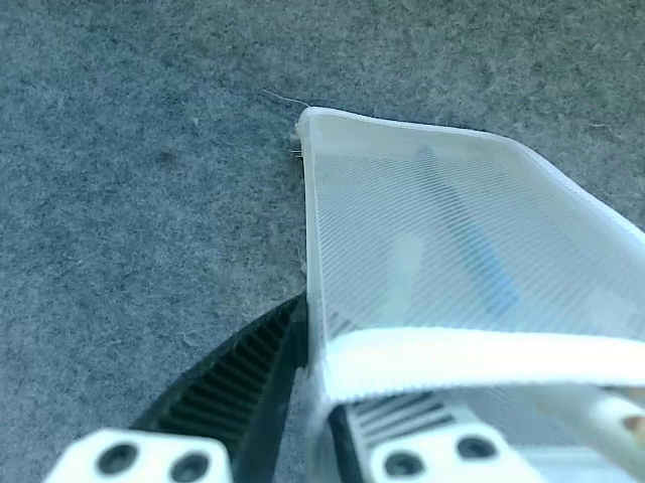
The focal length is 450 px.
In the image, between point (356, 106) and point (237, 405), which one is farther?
point (356, 106)

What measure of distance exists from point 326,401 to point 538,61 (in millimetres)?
279

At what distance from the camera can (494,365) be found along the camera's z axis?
0.10 metres

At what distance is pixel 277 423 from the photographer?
0.10 metres

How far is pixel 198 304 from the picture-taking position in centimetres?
27.5

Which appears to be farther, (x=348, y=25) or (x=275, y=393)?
(x=348, y=25)

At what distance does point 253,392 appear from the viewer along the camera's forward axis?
3.71 inches

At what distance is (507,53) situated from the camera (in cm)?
28.9

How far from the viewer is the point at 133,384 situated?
0.27m

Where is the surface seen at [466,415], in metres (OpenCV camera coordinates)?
(0.027, 0.033, 0.086)

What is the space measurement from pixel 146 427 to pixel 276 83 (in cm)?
24.9

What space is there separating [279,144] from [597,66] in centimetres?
20.5

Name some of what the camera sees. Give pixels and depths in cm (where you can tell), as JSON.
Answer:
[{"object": "blue pen", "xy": [474, 253]}, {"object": "pale rod", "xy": [595, 408], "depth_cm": 9.6}, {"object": "translucent mesh pouch", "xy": [454, 243]}]

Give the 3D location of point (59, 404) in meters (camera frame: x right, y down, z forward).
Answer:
(-0.155, 0.096, 0.270)

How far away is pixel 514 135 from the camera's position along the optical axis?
282mm

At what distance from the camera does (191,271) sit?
278 mm

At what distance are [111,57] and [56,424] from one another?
0.23m
